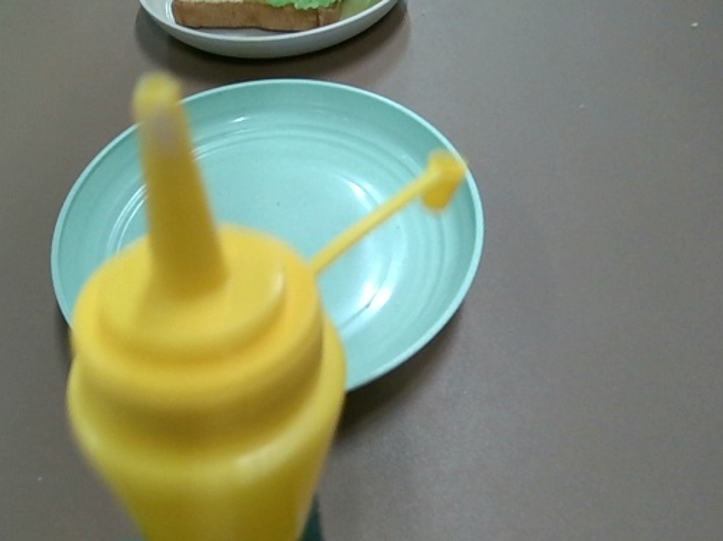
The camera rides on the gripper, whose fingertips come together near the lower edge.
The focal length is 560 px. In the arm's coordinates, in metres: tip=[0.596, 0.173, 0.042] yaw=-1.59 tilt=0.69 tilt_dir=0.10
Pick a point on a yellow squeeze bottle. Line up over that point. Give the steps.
Yellow squeeze bottle: pixel (208, 377)
Spot straight below the gripper: (246, 521)
Gap right in the picture: about 0.008 m, ignoring height (the point only appears left of the landing spot because of the viewpoint)
Gap up in the picture: about 0.000 m
Picture right, in the arm's axes = (cos(yaw), sin(yaw)) = (cos(-1.59), sin(-1.59)) = (-0.019, -1.000)
Picture up, in the arm's axes = (-sin(yaw), cos(yaw)) = (1.000, -0.019)
Move = gap right * picture right + gap up * picture up = 0.008 * (-0.019, -1.000) + 0.000 * (1.000, -0.019) = (0.000, -0.008) m
Target = tip + move = (0.596, 0.173) + (0.000, -0.008) = (0.596, 0.165) m
Distance to move = sqrt(0.000^2 + (-0.008)^2) = 0.008 m
Lined up already (within 0.02 m)? 0.008 < 0.02, so yes
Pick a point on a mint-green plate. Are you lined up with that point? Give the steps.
Mint-green plate: pixel (300, 156)
Spot straight below the gripper: (246, 521)
Gap right in the picture: about 0.018 m
Gap up in the picture: about 0.200 m
Picture right, in the arm's axes = (cos(yaw), sin(yaw)) = (cos(-1.59), sin(-1.59)) = (-0.019, -1.000)
Picture up, in the arm's axes = (-sin(yaw), cos(yaw)) = (1.000, -0.019)
Move = gap right * picture right + gap up * picture up = 0.018 * (-0.019, -1.000) + 0.200 * (1.000, -0.019) = (0.200, -0.022) m
Target = tip + move = (0.596, 0.173) + (0.200, -0.022) = (0.796, 0.151) m
Distance to move = sqrt(0.200^2 + (-0.022)^2) = 0.201 m
Lined up (within 0.02 m)? 0.201 >= 0.02, so no
